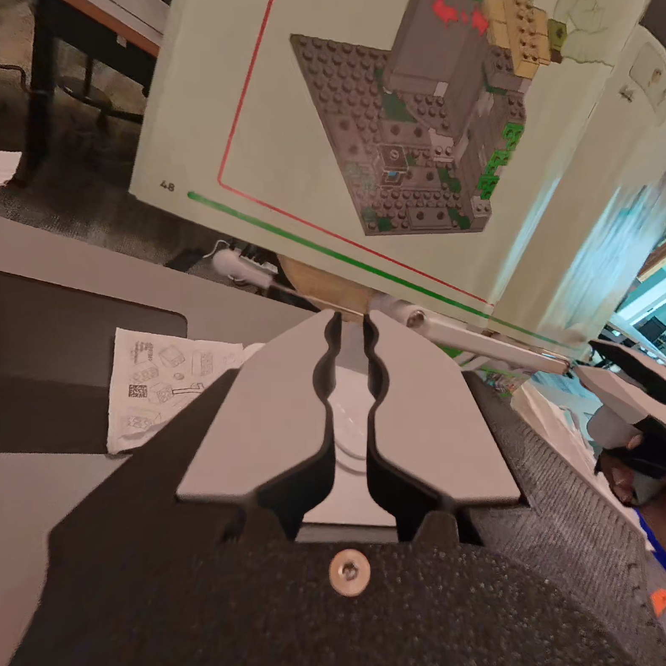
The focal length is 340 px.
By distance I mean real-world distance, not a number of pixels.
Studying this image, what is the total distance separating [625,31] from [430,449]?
22.6cm

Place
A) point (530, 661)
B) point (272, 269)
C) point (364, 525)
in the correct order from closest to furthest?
point (530, 661)
point (272, 269)
point (364, 525)

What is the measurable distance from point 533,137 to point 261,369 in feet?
0.545

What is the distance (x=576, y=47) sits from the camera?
14.7cm

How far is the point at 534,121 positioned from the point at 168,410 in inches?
10.80

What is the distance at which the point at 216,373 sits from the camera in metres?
0.289

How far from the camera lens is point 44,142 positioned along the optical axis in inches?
56.03

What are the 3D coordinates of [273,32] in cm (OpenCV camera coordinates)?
(-1.8, -9.5, 11.0)

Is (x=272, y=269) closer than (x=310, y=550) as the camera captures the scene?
No

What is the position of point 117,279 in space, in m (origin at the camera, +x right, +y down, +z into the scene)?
(-0.187, -0.047, 0.312)

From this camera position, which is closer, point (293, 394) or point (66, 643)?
point (66, 643)

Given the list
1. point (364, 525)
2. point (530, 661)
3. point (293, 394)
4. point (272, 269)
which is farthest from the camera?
point (364, 525)

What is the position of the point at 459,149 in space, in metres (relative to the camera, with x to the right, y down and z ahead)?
(0.055, -0.079, 0.144)

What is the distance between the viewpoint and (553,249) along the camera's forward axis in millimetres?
211

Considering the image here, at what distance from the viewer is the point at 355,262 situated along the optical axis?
0.480 feet

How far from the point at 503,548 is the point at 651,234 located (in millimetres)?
358

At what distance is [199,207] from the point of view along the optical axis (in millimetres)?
120

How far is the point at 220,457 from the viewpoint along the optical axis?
0.232 ft

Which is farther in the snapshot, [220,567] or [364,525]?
[364,525]

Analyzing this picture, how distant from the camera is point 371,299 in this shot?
167mm

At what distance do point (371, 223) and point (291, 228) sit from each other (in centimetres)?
3.4

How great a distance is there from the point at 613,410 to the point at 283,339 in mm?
274

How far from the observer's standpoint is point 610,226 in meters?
0.233
